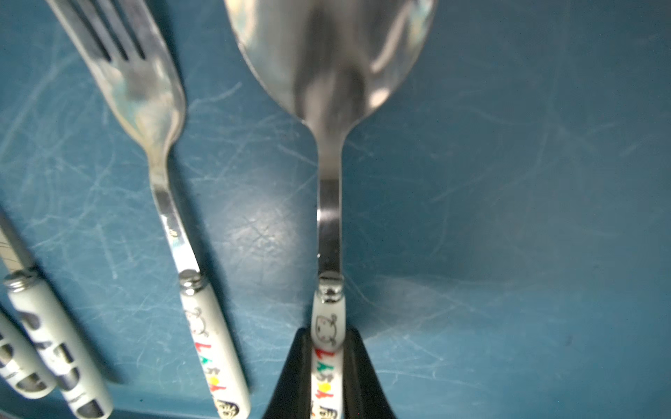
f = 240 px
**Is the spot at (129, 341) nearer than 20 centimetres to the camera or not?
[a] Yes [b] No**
[a] Yes

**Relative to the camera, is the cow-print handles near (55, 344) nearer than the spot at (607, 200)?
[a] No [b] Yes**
[a] No

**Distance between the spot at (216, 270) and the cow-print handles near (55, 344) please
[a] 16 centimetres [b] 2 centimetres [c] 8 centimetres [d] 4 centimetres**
[c] 8 centimetres

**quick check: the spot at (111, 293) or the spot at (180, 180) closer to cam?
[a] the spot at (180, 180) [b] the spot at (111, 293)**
[a] the spot at (180, 180)

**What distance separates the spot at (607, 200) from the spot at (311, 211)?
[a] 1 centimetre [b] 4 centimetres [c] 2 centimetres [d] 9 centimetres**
[d] 9 centimetres

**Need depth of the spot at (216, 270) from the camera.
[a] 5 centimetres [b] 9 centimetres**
[b] 9 centimetres

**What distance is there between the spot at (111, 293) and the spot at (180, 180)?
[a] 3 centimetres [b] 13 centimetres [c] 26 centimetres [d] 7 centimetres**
[d] 7 centimetres

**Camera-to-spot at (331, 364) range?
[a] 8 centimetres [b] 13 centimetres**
[a] 8 centimetres

